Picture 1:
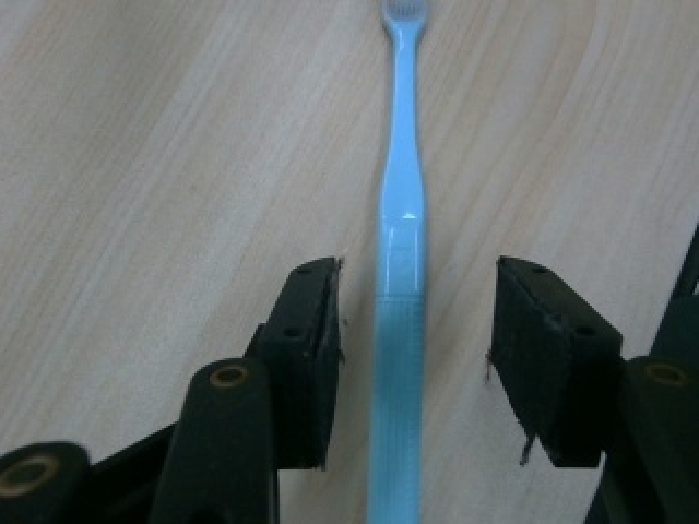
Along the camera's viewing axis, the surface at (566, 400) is 7 centimeters out.
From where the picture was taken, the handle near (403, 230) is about 12 centimeters away.
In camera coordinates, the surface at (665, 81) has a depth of 13 centimeters.
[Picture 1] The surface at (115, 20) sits 13 centimeters from the camera.
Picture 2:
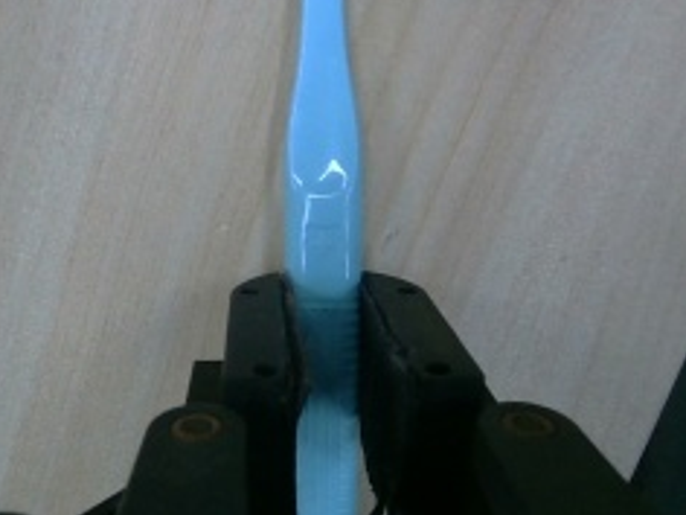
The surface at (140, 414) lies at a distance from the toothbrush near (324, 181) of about 5 centimeters.
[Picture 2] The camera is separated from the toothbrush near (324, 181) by 10 centimeters.
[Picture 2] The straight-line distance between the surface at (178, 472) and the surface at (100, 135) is 6 centimeters.
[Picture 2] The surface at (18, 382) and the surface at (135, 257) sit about 3 centimeters from each other.
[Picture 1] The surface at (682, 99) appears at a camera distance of 13 centimeters.
